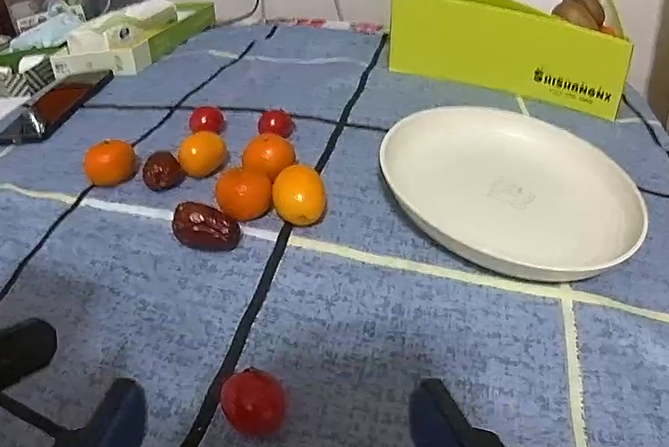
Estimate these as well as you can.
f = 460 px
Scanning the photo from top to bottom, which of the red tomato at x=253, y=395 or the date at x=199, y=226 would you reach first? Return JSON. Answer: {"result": "the date"}
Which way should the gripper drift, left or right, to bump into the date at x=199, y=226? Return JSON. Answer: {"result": "left"}
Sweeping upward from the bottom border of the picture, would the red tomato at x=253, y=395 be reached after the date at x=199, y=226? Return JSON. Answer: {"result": "no"}
